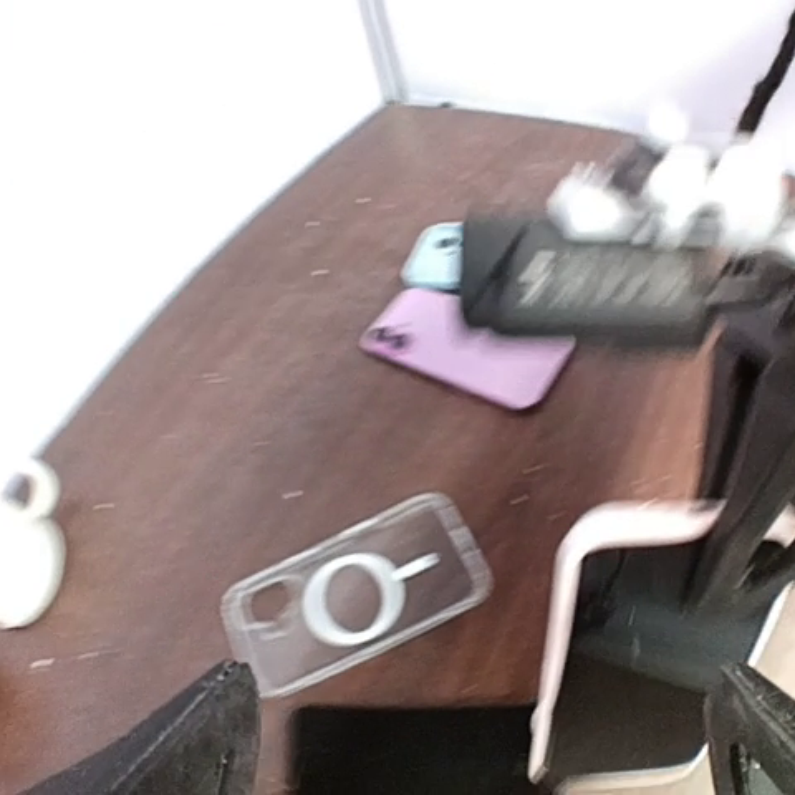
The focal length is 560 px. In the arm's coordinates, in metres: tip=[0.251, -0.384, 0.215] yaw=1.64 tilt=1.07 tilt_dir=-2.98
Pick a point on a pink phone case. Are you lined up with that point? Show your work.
Pink phone case: pixel (421, 332)
Where the gripper would land if it went straight down: (535, 738)
Error right in the picture ~ -0.078 m
Error up in the picture ~ 0.284 m
Picture right, in the arm's axes = (cos(yaw), sin(yaw)) = (cos(1.64), sin(1.64)) = (-0.069, 0.998)
Picture up, in the arm's axes = (-sin(yaw), cos(yaw)) = (-0.998, -0.069)
Move = error right * picture right + error up * picture up = -0.078 * (-0.069, 0.998) + 0.284 * (-0.998, -0.069) = (-0.278, -0.097) m
Goal = tip + move = (0.251, -0.384) + (-0.278, -0.097) = (-0.027, -0.481) m
Distance to move = sqrt((-0.278)**2 + (-0.097)**2) = 0.294 m
Lined up (within 0.02 m)? 0.294 >= 0.02, so no
